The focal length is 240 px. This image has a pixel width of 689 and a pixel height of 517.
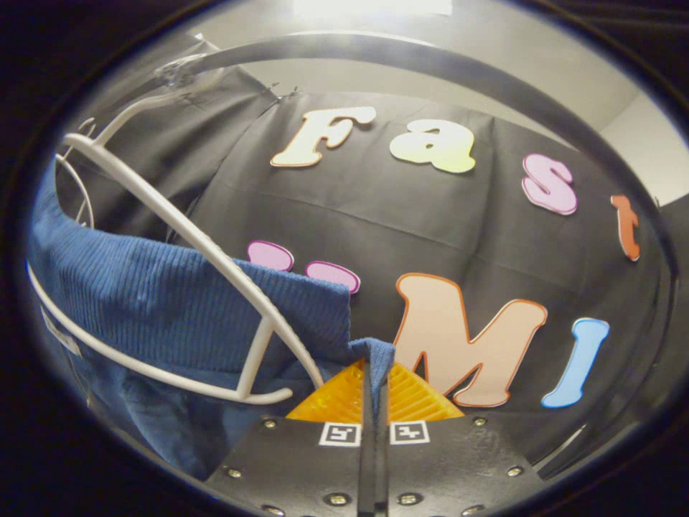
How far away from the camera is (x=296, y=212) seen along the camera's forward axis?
0.54 meters

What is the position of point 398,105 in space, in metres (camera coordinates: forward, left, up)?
(0.617, -0.165, 0.612)

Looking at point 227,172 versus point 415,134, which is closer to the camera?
point 415,134

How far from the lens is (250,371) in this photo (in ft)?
0.35

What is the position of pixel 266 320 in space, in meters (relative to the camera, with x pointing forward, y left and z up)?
(0.105, 0.039, -0.034)

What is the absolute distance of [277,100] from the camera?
2.768 ft

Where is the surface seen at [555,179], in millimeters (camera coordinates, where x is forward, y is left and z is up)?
(405, -591, 272)

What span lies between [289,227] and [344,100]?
643mm

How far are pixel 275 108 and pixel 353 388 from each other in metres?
1.16

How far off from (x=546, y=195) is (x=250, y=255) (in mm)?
795

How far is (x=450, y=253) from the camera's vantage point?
427mm

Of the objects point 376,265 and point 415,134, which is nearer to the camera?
point 376,265

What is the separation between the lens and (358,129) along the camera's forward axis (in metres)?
0.60

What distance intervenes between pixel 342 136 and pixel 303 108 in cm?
35.2

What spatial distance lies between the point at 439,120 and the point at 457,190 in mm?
329

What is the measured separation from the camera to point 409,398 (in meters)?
0.08

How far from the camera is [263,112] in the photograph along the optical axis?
81.4 centimetres

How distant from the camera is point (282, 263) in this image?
1.675 ft

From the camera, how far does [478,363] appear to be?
346mm

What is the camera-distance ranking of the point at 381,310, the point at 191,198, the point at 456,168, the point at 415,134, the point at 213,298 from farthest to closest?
the point at 191,198 → the point at 415,134 → the point at 456,168 → the point at 381,310 → the point at 213,298

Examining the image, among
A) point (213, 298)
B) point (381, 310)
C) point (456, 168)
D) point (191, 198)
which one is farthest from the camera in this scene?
point (191, 198)

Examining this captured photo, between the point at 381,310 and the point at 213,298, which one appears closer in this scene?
the point at 213,298

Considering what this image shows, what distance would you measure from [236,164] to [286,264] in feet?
1.65
